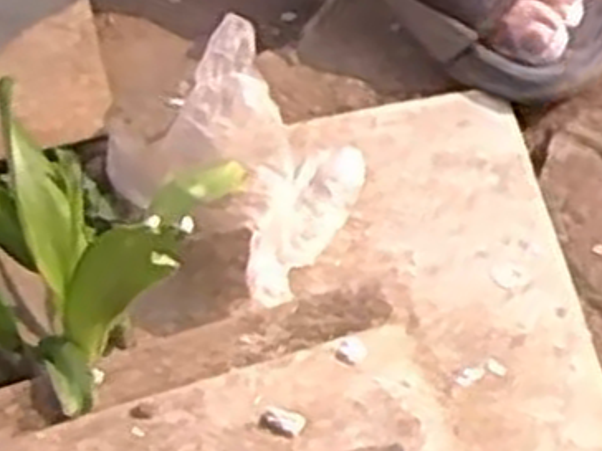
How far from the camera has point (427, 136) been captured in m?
0.68

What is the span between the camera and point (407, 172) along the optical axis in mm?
670

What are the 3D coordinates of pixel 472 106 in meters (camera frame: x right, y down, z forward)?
(0.087, -0.062, 0.688)

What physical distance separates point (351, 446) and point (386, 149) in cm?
19.0

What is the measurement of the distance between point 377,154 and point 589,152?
10.5 cm

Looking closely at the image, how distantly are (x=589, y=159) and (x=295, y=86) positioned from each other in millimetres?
156

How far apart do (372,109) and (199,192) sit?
4.89 inches

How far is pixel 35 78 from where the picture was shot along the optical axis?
0.70 meters

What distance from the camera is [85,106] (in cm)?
69.3

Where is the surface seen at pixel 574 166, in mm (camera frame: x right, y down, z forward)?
(135, -30, 676)

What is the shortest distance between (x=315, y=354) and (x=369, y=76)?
209 mm

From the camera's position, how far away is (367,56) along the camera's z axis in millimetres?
714

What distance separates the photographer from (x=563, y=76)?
0.69m

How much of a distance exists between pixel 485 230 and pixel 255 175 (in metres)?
0.11

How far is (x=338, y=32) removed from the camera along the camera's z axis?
2.370 ft

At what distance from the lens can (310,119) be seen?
0.70 meters

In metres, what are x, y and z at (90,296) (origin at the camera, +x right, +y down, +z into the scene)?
(-0.088, 0.030, 0.536)

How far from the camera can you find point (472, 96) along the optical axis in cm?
69.1
